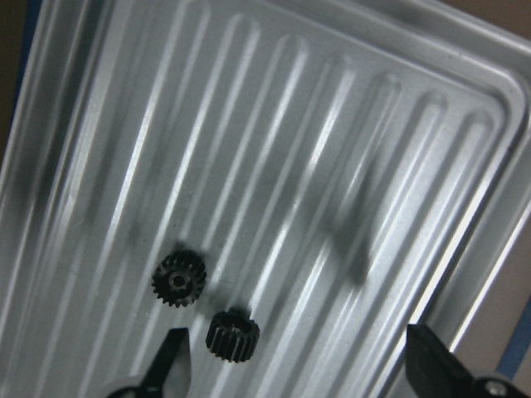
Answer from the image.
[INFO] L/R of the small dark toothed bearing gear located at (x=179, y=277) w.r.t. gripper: Left
